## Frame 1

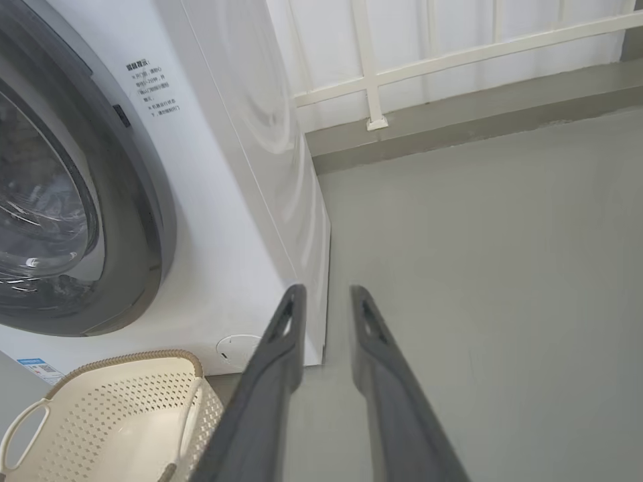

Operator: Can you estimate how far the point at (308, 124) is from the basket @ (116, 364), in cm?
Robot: That's roughly 87.4 cm.
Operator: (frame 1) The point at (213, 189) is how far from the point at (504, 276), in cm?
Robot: My estimate is 50.7 cm.
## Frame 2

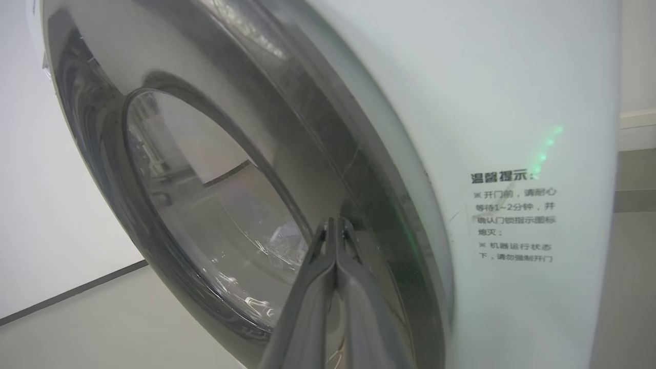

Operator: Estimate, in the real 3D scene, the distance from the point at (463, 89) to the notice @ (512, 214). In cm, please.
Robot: Best guess: 4.5 cm.
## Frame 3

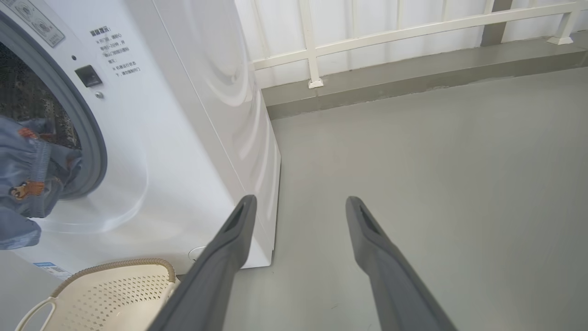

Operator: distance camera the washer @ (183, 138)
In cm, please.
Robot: It's about 26.9 cm away.
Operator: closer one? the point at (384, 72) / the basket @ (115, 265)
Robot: The basket @ (115, 265) is closest.
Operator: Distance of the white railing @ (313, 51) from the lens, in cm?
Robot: It's 89.5 cm away.
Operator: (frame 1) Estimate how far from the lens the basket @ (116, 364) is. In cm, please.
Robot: Looks like 50.0 cm.
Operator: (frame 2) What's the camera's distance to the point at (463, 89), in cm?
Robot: I'd say 7.5 cm.
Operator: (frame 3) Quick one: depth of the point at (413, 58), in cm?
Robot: Roughly 101.6 cm from the viewpoint.
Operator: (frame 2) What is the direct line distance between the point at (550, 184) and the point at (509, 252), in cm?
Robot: Approximately 2.8 cm.
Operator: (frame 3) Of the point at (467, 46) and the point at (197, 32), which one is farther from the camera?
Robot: The point at (467, 46) is the more distant one.
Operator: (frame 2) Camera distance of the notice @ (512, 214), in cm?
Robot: 8.2 cm from the camera.
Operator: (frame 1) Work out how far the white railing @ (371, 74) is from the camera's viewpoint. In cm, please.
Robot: I'd say 93.8 cm.
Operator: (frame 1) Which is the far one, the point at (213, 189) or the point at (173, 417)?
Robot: That's the point at (173, 417).
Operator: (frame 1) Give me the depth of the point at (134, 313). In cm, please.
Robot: Depth: 39.1 cm.
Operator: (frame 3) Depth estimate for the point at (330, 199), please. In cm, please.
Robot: I'd say 59.7 cm.
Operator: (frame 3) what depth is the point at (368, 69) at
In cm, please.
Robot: 103.8 cm.
